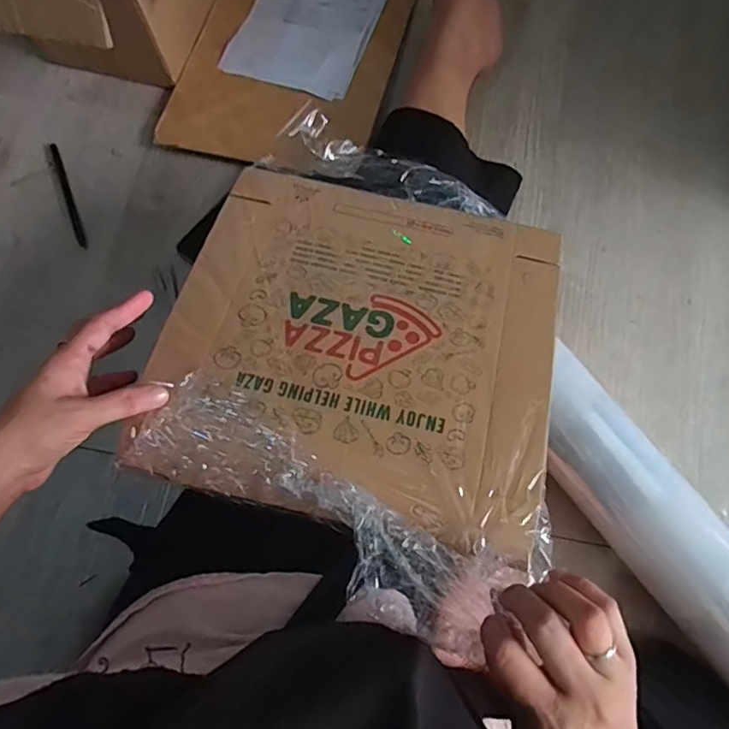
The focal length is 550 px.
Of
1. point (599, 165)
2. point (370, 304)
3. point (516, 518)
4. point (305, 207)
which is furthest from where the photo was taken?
point (599, 165)

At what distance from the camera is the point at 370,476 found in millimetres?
354

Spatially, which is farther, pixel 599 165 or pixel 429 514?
pixel 599 165

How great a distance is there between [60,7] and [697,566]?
73.2 centimetres

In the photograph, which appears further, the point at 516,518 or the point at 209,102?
the point at 209,102

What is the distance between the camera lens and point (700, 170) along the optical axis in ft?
2.00

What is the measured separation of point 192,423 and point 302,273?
14.2 centimetres

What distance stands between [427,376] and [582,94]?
468 mm

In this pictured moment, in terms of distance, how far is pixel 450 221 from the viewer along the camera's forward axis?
1.540 ft

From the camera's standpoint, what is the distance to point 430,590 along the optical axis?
0.32 m

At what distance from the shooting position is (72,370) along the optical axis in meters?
0.36

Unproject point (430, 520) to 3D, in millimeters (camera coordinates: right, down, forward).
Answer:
(42, 99, 346)

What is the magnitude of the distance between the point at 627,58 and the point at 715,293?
31.1 cm

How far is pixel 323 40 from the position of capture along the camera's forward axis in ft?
2.15

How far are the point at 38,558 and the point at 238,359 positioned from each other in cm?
31.2

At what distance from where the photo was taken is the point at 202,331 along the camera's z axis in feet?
1.33

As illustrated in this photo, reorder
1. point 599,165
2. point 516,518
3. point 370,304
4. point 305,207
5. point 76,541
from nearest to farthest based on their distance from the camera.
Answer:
point 516,518 < point 370,304 < point 305,207 < point 76,541 < point 599,165

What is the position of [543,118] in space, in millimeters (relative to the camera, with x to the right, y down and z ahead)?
(208, -284, 641)

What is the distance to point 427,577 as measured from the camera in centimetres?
32.4

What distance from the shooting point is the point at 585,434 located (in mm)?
462

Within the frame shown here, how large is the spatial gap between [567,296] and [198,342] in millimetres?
378

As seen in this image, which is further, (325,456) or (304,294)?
(304,294)

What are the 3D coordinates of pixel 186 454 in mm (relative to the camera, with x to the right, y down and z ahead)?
(-119, 61, 369)
